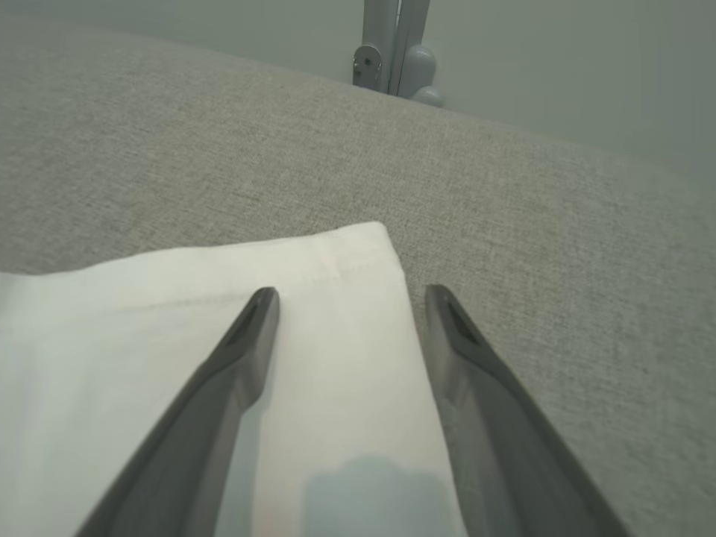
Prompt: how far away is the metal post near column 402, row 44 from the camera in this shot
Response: approximately 434 mm

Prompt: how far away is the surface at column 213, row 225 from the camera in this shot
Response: approximately 121 mm

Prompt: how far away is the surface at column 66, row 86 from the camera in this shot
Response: approximately 160 mm

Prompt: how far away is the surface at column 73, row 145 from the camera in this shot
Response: approximately 137 mm

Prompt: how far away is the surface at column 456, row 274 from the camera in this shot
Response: approximately 122 mm

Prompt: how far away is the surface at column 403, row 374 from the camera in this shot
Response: approximately 101 mm

